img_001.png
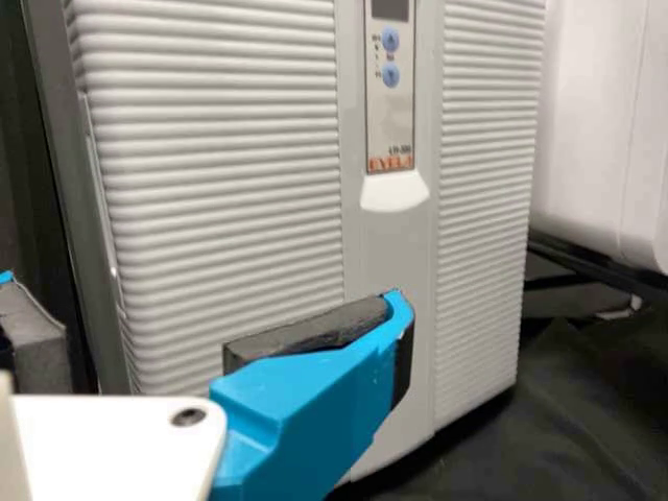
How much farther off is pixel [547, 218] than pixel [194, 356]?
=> 15.9 centimeters
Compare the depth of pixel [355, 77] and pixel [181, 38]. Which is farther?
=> Pixel [355, 77]
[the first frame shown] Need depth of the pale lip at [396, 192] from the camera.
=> 28.0 centimeters
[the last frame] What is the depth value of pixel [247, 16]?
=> 21.3 centimeters
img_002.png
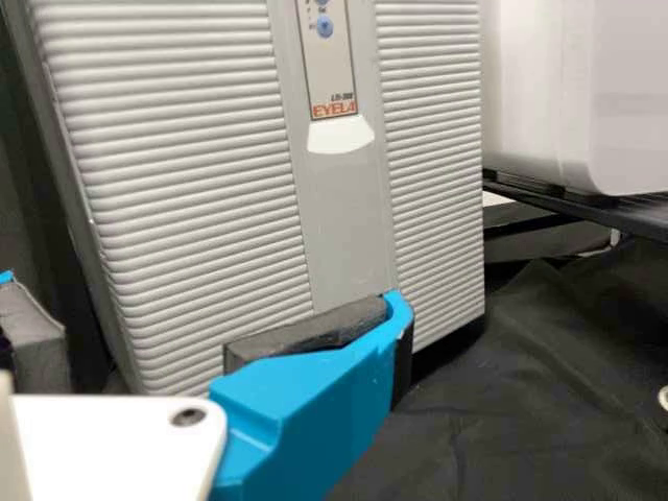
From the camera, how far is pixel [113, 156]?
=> 24.6 centimeters
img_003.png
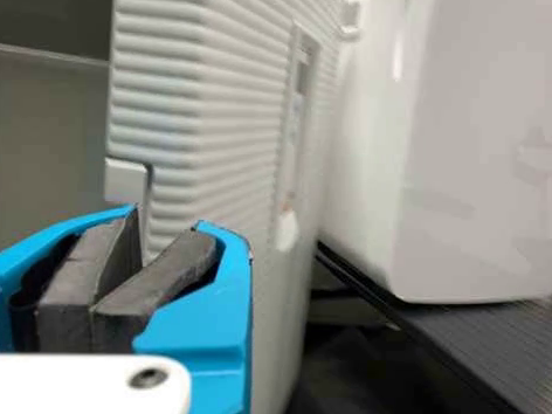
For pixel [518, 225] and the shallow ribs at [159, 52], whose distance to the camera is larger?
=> Pixel [518, 225]
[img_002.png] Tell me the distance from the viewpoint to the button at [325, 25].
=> 28.8 centimeters
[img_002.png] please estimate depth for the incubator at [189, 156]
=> 26.4 centimeters
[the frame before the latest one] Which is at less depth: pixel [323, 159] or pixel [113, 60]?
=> Pixel [113, 60]
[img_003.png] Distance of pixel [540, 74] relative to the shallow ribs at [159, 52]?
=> 36.7 centimeters
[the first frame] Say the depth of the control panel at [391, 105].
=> 26.6 centimeters
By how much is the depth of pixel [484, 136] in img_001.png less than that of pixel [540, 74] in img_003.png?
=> 12.4 centimeters
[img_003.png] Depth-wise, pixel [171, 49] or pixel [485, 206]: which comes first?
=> Pixel [171, 49]
